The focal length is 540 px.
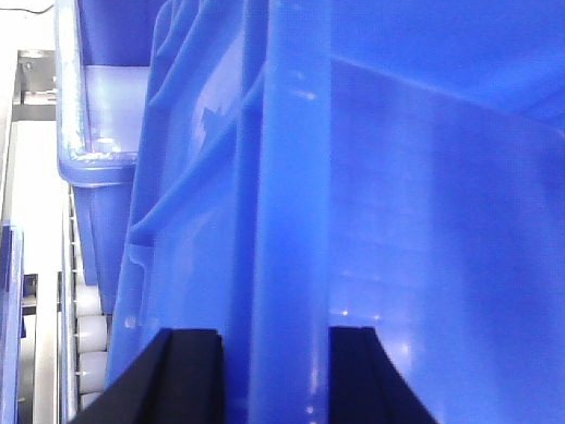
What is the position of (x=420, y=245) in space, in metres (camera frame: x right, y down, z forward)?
(0.080, 0.020, 0.311)

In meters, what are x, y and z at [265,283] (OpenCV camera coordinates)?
(-0.003, 0.013, 0.093)

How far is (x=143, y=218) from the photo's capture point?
242mm

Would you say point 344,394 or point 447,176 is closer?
point 344,394

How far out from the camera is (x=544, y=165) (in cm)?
36.9

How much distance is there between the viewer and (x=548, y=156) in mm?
373

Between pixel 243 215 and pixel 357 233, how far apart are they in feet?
0.634

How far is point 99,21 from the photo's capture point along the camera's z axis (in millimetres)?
582

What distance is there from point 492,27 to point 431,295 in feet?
0.495

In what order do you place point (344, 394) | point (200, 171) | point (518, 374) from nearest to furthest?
point (344, 394) < point (200, 171) < point (518, 374)

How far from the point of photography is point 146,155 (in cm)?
26.4

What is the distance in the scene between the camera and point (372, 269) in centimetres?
29.4

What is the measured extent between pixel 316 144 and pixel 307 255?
0.024 m

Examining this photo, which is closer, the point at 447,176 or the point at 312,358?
the point at 312,358

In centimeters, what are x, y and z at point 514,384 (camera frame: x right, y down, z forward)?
(13.1, 9.8, 30.9)

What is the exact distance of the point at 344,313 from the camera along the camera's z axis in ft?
0.909

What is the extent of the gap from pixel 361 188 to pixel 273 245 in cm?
21.5

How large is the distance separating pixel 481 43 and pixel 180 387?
0.923 ft

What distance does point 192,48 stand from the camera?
213 mm

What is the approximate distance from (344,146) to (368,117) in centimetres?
2.6

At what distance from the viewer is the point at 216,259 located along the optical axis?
0.161m

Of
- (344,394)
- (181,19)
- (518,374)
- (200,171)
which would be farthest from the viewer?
(518,374)

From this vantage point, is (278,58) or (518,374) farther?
(518,374)
